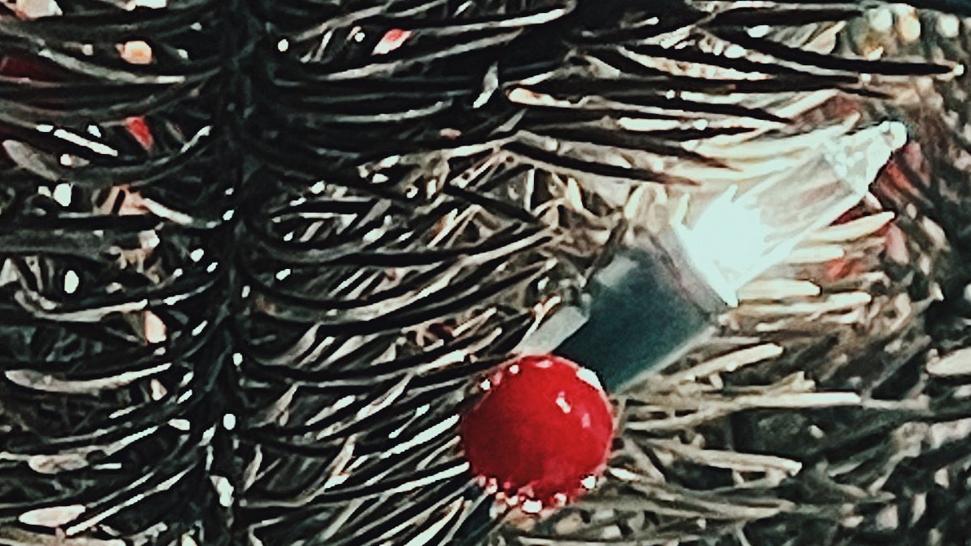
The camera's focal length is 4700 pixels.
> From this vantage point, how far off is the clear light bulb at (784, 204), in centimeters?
Roughly 33.2 cm.
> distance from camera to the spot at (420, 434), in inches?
Roughly 11.6 in.
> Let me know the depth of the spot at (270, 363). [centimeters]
Roughly 28.3 cm.
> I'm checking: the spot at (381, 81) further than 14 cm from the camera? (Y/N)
Y.
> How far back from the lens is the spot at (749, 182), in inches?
Roughly 13.1 in.
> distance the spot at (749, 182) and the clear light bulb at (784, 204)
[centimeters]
Roughly 0.3 cm.
